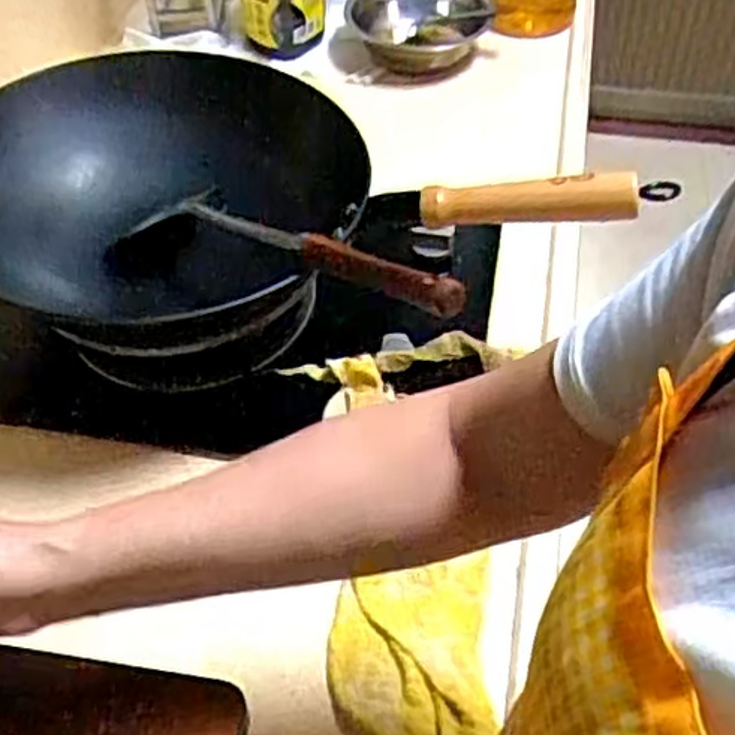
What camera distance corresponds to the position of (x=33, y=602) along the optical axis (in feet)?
1.379

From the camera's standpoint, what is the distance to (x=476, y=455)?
406mm

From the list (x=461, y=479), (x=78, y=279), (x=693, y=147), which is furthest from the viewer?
(x=693, y=147)

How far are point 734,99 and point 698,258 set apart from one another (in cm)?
227.2

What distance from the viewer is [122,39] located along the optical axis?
120.0 cm

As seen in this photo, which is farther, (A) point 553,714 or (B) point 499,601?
(B) point 499,601

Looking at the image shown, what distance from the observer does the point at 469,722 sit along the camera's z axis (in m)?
0.556

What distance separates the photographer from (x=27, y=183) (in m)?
0.766

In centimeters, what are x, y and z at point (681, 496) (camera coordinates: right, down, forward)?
(8.6, 3.5, 25.1)

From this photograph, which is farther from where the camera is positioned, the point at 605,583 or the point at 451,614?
the point at 451,614

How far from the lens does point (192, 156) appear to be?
30.29 inches

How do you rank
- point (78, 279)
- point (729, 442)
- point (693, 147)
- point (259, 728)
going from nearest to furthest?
point (729, 442)
point (259, 728)
point (78, 279)
point (693, 147)

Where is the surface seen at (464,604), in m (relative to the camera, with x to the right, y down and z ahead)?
(0.066, 0.159, 0.623)

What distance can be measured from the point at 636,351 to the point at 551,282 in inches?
20.88

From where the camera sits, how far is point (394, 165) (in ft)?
4.018

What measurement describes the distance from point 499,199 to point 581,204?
0.184 ft

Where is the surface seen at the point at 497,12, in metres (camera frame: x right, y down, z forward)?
(0.159, -0.433, 1.090)

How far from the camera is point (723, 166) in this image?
2.298 meters

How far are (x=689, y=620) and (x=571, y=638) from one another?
0.038m

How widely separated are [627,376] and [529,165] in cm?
101.9

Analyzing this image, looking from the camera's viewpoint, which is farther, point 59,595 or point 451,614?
point 451,614

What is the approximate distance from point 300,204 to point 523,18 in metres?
0.500

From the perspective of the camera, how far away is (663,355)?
12.64 inches
